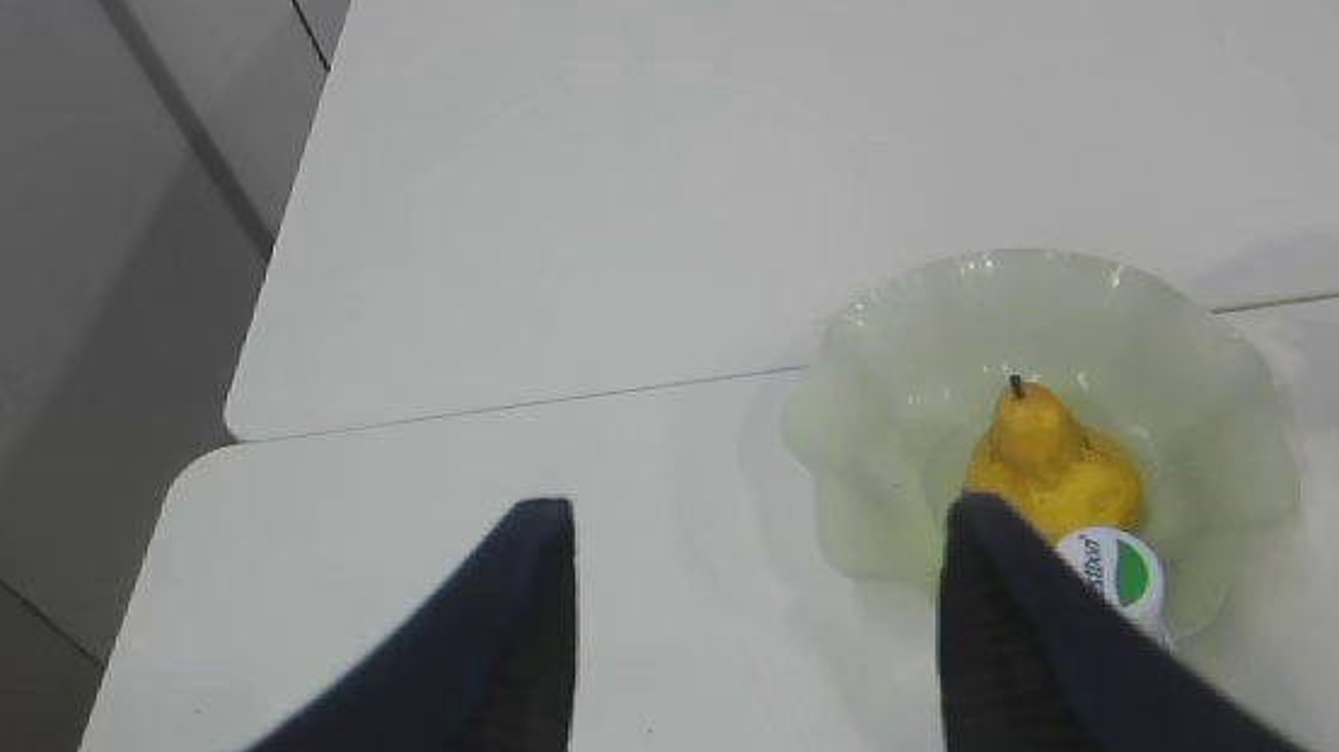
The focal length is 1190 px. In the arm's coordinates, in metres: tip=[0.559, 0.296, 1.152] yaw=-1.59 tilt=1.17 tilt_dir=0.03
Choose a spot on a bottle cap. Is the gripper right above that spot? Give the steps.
Bottle cap: pixel (1115, 571)
Going straight down, the gripper lands: below the image
Gap right in the image ~ 0.084 m
Gap up in the image ~ 0.120 m
Image right, in the arm's axes = (cos(yaw), sin(yaw)) = (cos(-1.59), sin(-1.59)) = (-0.019, -1.000)
Image up, in the arm's axes = (-sin(yaw), cos(yaw)) = (1.000, -0.019)
Move = gap right * image right + gap up * image up = 0.084 * (-0.019, -1.000) + 0.120 * (1.000, -0.019) = (0.118, -0.086) m
Goal = tip + move = (0.559, 0.296) + (0.118, -0.086) = (0.677, 0.210) m
Length of the move = sqrt(0.118**2 + (-0.086)**2) = 0.146 m
Lined up (within 0.02 m)? 0.146 >= 0.02, so no
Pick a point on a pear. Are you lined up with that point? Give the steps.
Pear: pixel (1033, 455)
Going straight down, the gripper lands: below the image
Gap right in the image ~ 0.087 m
Gap up in the image ~ 0.237 m
Image right, in the arm's axes = (cos(yaw), sin(yaw)) = (cos(-1.59), sin(-1.59)) = (-0.019, -1.000)
Image up, in the arm's axes = (-sin(yaw), cos(yaw)) = (1.000, -0.019)
Move = gap right * image right + gap up * image up = 0.087 * (-0.019, -1.000) + 0.237 * (1.000, -0.019) = (0.235, -0.092) m
Goal = tip + move = (0.559, 0.296) + (0.235, -0.092) = (0.794, 0.204) m
Length of the move = sqrt(0.235**2 + (-0.092)**2) = 0.252 m
Lined up (within 0.02 m)? 0.252 >= 0.02, so no
